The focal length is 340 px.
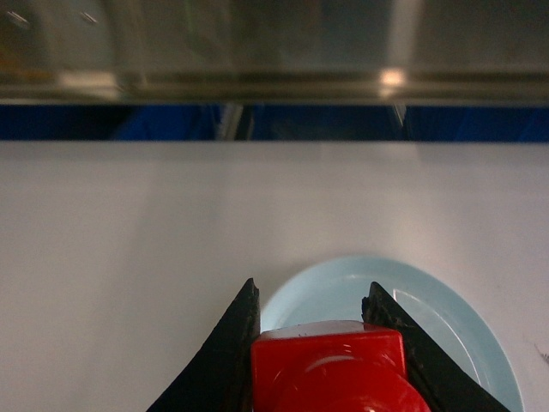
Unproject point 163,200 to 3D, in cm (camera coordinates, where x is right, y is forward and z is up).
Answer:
(-12.1, 35.7, 1.5)

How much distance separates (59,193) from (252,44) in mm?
260

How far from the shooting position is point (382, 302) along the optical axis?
0.09 m

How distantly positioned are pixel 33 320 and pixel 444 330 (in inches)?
12.94

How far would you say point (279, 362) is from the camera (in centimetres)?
7.2

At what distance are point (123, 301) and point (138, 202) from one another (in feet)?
0.36

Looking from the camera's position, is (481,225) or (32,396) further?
(481,225)

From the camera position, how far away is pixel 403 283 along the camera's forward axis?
281 mm

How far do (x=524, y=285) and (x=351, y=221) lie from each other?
0.498 ft

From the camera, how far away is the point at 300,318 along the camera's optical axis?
10.72 inches

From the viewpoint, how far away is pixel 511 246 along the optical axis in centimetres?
31.1

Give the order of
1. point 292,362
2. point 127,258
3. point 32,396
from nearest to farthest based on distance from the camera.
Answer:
point 292,362
point 32,396
point 127,258

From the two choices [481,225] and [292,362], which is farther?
[481,225]

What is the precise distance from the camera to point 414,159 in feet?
1.25

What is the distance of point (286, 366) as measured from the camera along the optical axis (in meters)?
0.07

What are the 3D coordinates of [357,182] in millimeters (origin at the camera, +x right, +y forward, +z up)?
(80, 363, 35)

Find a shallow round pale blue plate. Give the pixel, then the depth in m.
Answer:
(446,330), 0.262 m

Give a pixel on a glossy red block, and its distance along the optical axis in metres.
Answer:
[330,371], 0.066 metres

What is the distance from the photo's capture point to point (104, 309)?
288 mm
